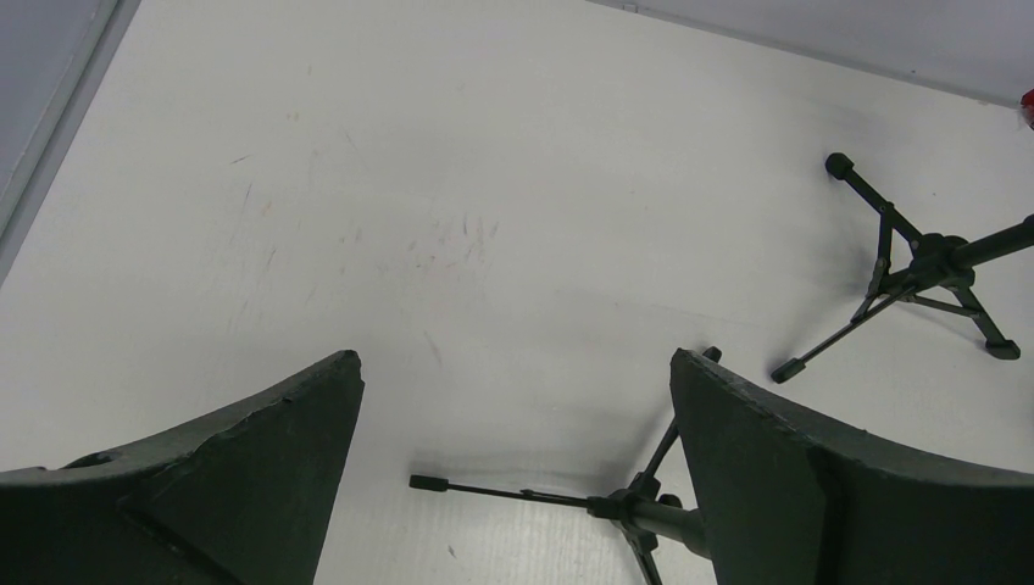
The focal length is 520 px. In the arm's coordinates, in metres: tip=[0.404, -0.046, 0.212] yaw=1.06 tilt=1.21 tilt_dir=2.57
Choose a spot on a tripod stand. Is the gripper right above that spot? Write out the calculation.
Tripod stand: pixel (945, 256)
Going straight down, the gripper lands at: (474, 425)
Offset right in the image ≈ 0.287 m
Offset up in the image ≈ 0.101 m
Image right, in the arm's axes = (cos(yaw), sin(yaw)) = (cos(1.06), sin(1.06)) = (0.489, 0.872)
Image up, in the arm's axes = (-sin(yaw), cos(yaw)) = (-0.872, 0.489)
Move = offset right × image right + offset up × image up = 0.287 × (0.489, 0.872) + 0.101 × (-0.872, 0.489) = (0.052, 0.300) m
Goal = tip + move = (0.404, -0.046) + (0.052, 0.300) = (0.456, 0.254) m
Distance to move = √(0.052² + 0.300²) = 0.304 m
Lined up (within 0.02 m)? 0.304 ≥ 0.02, so no
